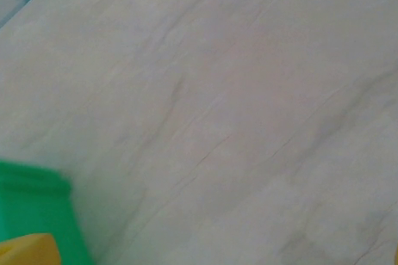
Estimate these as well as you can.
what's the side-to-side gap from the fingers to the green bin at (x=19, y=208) 14.7 cm to the left, more or less.
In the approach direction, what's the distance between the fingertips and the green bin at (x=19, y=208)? Looks like 12.0 cm.
